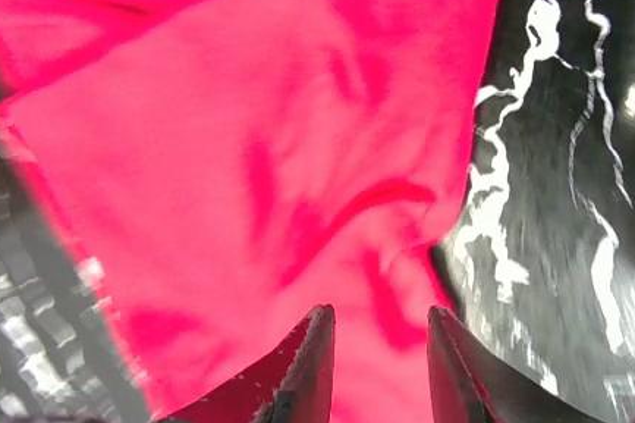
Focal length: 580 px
L/R of the crimson cloth at x=277, y=150 w.r.t. gripper: Left.
distance camera to the crimson cloth at x=277, y=150: 9.1 in.
